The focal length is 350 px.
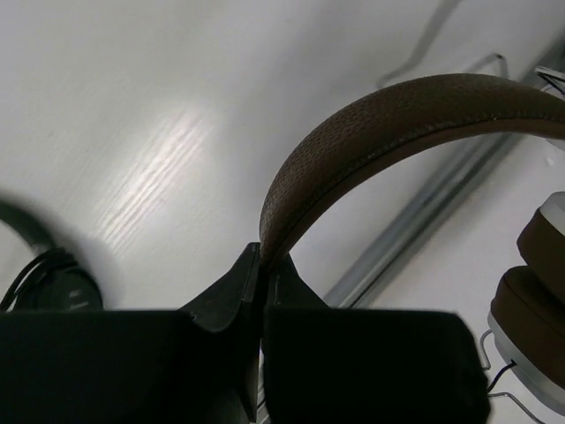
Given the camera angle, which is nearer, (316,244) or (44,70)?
(44,70)

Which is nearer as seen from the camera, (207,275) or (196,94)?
(196,94)

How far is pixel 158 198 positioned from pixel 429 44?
27.5cm

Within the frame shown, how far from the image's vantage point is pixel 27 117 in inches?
10.61

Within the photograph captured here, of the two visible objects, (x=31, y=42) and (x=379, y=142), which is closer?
(x=379, y=142)

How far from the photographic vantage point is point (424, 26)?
299mm

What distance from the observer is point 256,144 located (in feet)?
0.998

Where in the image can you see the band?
[371,124]

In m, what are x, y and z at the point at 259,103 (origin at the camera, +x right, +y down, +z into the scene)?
(-0.020, -0.095, 0.295)

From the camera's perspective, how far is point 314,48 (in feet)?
0.950

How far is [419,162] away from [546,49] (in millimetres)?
157

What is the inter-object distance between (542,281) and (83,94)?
32.4 centimetres

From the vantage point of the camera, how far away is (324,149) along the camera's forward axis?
0.108m

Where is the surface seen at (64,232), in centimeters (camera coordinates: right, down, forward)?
(-18.9, 1.5, 29.9)

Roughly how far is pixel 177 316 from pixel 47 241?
30.1cm

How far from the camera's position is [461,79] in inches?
4.00

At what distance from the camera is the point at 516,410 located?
445 mm

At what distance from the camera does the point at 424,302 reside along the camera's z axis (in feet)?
1.238
